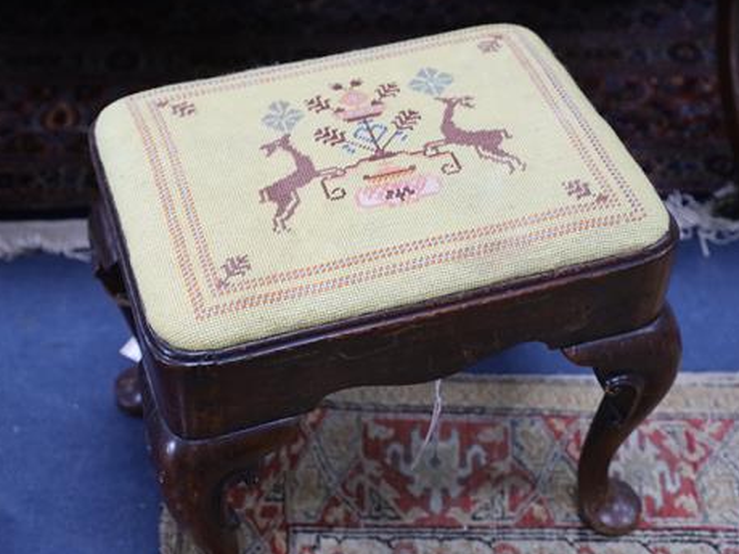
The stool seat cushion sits 1.54 m from the camera.
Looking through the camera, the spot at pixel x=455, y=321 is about 1.50 m away.
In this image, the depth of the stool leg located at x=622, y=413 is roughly 1.68 m.
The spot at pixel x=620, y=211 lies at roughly 1.52 m from the camera.
